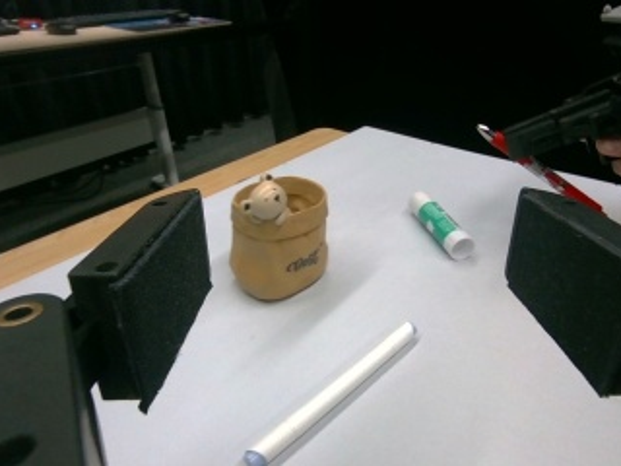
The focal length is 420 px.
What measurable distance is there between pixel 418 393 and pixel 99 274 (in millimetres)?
242

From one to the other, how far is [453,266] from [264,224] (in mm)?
182

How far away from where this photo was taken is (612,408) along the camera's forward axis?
9.83 inches

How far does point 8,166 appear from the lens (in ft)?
5.024

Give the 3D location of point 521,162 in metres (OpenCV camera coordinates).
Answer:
(0.188, -0.063, 0.365)

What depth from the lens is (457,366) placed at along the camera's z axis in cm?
28.5

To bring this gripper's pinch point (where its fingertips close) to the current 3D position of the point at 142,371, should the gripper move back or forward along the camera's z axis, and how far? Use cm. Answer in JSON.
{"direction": "back", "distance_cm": 2.7}

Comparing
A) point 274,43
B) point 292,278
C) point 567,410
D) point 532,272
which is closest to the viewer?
point 532,272

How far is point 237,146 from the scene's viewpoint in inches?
95.40

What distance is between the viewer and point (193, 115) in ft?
8.076

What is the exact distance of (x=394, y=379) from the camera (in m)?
0.278

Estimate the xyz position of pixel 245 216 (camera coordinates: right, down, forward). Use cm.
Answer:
(-4.7, -1.2, 31.2)

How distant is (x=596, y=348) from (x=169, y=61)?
2497mm

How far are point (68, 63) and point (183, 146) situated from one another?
1.395m

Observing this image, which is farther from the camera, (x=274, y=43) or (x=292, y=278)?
(x=274, y=43)

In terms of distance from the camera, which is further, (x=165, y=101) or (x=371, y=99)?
(x=165, y=101)

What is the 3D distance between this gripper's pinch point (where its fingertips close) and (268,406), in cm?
19.8

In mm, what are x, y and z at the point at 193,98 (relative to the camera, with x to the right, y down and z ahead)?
(-664, -769, 2428)

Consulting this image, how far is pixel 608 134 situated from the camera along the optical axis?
12.34 inches

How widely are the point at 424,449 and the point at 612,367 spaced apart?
0.186m

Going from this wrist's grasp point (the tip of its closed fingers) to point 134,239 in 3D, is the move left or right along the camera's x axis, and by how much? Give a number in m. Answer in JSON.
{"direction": "left", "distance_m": 0.045}

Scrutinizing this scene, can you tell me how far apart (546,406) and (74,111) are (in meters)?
2.188

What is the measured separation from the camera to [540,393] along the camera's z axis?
263 mm

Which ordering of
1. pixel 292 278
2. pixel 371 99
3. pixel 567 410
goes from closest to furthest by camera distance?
pixel 567 410
pixel 292 278
pixel 371 99

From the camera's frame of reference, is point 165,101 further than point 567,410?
Yes

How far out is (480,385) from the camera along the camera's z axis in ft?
0.885

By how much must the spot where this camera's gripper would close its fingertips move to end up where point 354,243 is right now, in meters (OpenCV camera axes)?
(0.034, 0.015, 0.313)
